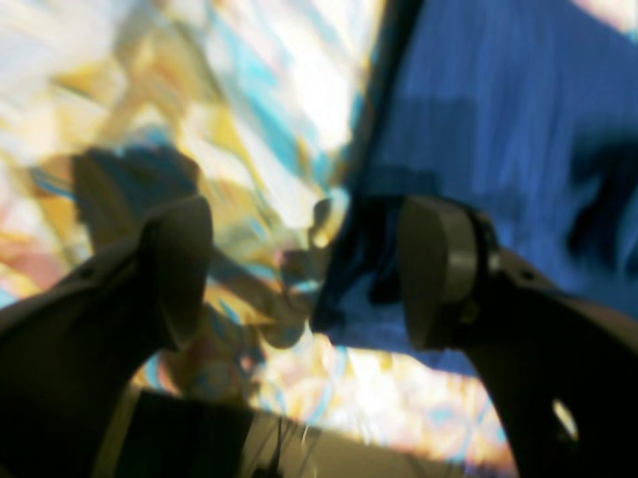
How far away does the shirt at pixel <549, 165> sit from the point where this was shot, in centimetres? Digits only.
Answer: 15.2
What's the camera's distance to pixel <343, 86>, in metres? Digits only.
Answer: 0.139
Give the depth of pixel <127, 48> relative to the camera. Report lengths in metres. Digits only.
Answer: 0.125
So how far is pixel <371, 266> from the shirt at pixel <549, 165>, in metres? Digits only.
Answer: 0.087
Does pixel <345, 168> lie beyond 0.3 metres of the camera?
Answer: No
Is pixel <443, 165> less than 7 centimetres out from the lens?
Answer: No
